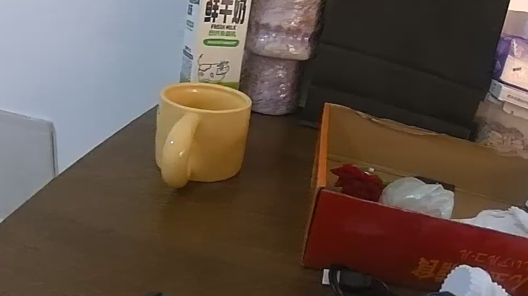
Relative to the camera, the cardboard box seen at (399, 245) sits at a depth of thirty centimetres.
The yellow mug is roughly nine centimetres across.
